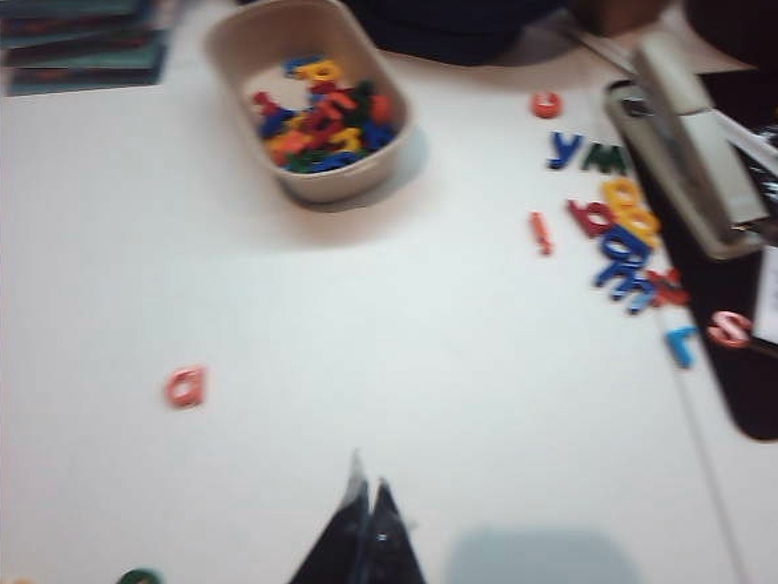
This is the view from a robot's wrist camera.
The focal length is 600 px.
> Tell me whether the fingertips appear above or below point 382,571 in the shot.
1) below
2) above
2
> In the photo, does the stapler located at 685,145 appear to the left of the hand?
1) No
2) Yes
1
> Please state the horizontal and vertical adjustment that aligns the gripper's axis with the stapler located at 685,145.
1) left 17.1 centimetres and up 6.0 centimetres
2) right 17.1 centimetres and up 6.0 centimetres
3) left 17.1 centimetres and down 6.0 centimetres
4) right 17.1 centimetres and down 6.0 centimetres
4
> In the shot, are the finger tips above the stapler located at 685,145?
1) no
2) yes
1
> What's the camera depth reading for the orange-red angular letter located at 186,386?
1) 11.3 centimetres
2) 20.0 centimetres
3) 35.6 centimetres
3
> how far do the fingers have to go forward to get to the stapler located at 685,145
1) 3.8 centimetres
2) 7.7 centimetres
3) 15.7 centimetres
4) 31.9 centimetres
4
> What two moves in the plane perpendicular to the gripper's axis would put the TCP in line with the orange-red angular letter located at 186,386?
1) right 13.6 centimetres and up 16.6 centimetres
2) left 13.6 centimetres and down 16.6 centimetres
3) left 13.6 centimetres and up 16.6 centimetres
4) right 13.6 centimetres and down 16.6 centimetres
2
